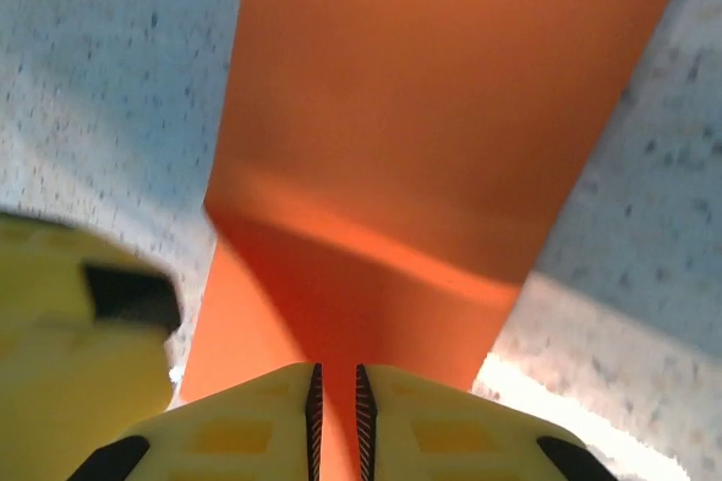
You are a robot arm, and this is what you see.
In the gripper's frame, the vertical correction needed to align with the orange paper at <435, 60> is 5.3 cm up.
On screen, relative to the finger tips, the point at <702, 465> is lower.
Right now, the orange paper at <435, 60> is 8.0 cm from the gripper tips.
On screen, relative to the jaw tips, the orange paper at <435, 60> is higher.
